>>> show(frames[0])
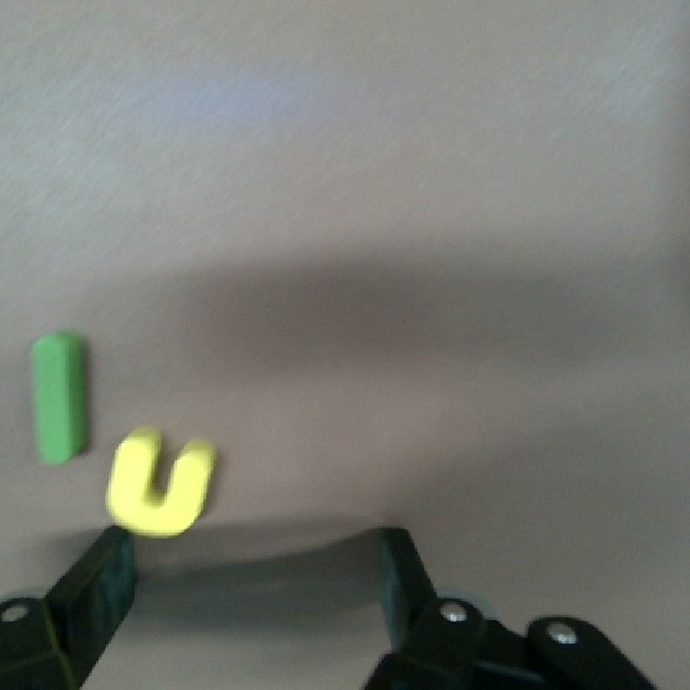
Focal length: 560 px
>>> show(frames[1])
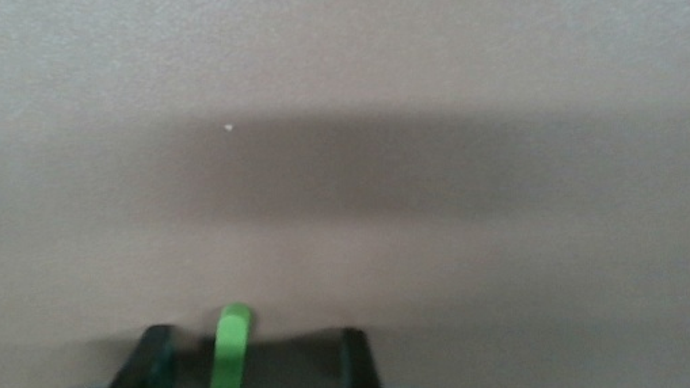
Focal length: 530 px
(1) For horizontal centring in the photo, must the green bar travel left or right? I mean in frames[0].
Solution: Right
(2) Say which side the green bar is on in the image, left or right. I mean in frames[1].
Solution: Left
